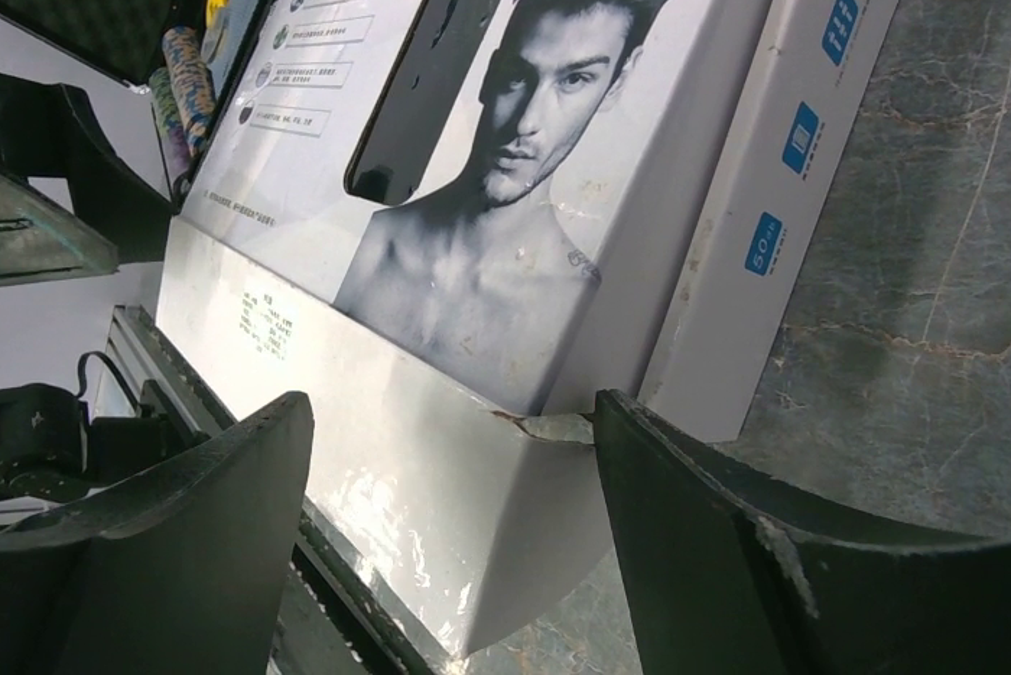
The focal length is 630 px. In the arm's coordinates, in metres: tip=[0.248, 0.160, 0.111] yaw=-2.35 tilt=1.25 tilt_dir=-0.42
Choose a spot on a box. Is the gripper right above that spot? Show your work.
Box: pixel (823, 35)
Spot straight below the gripper: (455, 402)
Error right in the picture ≈ 0.072 m
Error up in the picture ≈ 0.092 m
Picture right, in the arm's axes = (cos(yaw), sin(yaw)) = (cos(-2.35), sin(-2.35)) = (-0.703, -0.711)
Picture up, in the arm's axes = (-sin(yaw), cos(yaw)) = (0.711, -0.703)
Move = error right · picture right + error up · picture up = 0.072 · (-0.703, -0.711) + 0.092 · (0.711, -0.703) = (0.015, -0.116) m
New position = tip + move = (0.248, 0.160) + (0.015, -0.116) = (0.263, 0.044) m
Length of the move = √(0.015² + (-0.116)²) = 0.117 m
Lined up (within 0.02 m)? 0.117 ≥ 0.02, so no
